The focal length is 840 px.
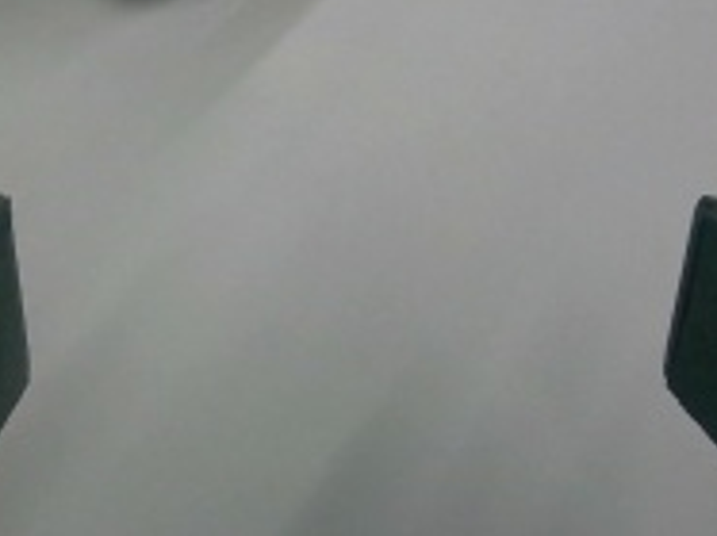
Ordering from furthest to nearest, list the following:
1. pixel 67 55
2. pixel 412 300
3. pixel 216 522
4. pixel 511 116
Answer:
pixel 67 55
pixel 511 116
pixel 412 300
pixel 216 522

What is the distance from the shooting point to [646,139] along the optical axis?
0.173 meters

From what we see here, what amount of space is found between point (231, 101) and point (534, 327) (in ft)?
0.283

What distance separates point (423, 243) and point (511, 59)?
0.053 metres

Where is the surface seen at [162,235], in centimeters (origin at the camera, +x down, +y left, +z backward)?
(-0.7, 4.1, -17.0)

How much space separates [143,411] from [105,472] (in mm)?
13

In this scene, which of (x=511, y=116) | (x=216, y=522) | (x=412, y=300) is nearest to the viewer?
(x=216, y=522)

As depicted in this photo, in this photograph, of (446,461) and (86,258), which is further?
(86,258)

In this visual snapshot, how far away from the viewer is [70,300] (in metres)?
0.163

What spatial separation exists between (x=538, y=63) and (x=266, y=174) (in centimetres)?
6.5

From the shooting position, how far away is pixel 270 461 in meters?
0.141

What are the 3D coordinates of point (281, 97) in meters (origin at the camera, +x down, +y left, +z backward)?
(-0.039, 0.018, -0.188)

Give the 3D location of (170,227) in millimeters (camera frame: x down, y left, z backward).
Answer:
(-8, 39, -171)

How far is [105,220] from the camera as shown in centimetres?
17.3

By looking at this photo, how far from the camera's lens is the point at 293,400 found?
0.148m

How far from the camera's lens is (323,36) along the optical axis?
0.198m

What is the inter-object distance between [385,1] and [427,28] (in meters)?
0.014

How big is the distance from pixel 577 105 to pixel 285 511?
104mm

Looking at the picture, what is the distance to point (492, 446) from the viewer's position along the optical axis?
0.140 meters

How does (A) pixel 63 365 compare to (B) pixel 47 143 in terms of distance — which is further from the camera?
(B) pixel 47 143

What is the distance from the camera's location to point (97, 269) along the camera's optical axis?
16.6 cm

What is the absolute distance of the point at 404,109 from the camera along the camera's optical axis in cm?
18.3
